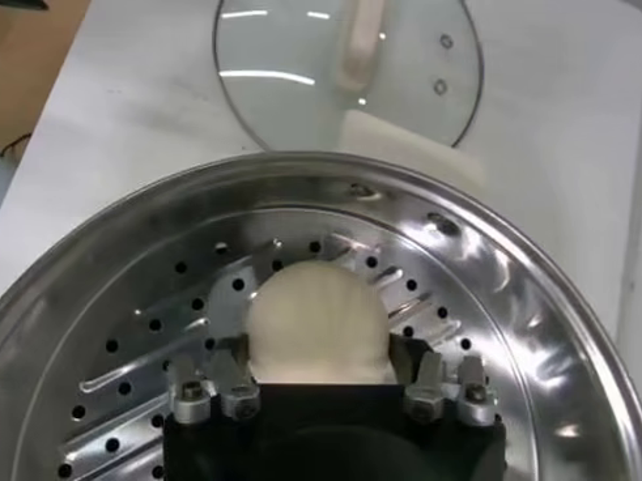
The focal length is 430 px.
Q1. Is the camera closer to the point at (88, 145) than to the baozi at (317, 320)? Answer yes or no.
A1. no

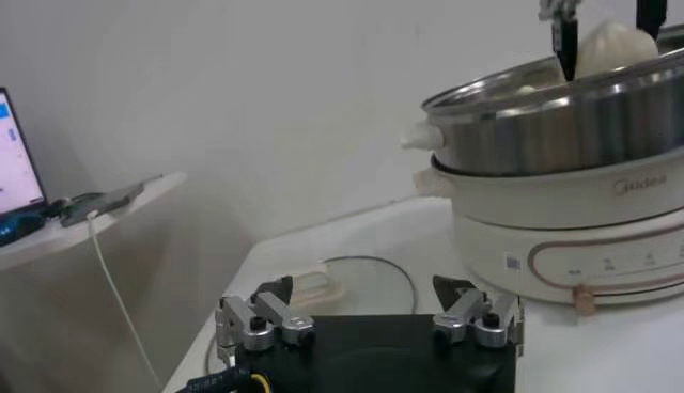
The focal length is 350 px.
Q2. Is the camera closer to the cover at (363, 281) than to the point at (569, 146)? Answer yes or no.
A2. no

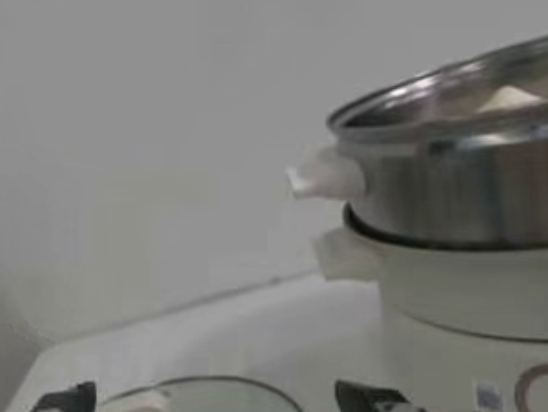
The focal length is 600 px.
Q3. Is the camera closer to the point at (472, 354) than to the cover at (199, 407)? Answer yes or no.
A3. yes

